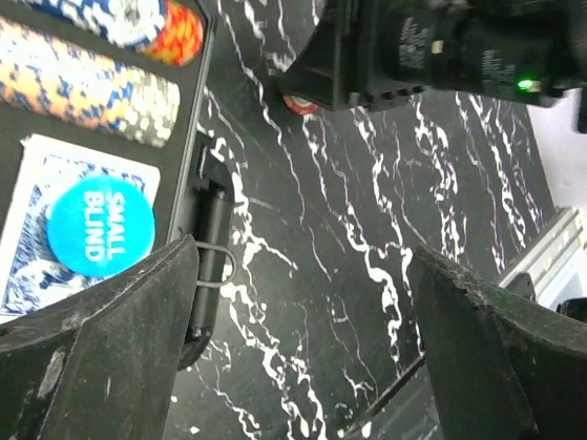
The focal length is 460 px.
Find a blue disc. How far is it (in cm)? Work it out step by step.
Position in the image: (100, 225)
Edge pixels: (58, 258), (144, 196)
Apparent span = √((144 − 58)² + (258 − 196)²) = 106 px
True span ≈ 4.9 cm
Distance from the camera = focal length × true span ÷ apparent span = 460 × 4.9 ÷ 106 = 21.3 cm
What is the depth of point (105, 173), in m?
0.237
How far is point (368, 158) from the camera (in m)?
0.443
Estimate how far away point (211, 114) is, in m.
0.342
